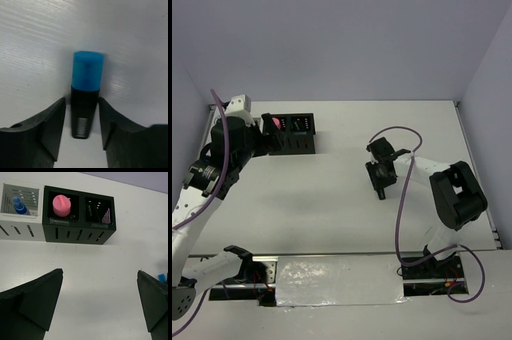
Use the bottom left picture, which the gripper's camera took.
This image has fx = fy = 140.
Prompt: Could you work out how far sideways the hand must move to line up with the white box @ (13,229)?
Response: 8.8 in left

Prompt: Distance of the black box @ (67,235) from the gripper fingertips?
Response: 10.8 in

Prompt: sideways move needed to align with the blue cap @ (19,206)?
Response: 7.2 in left

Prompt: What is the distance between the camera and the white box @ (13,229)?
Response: 13.4 in

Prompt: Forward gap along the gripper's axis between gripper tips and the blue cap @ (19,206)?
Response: 7.5 in

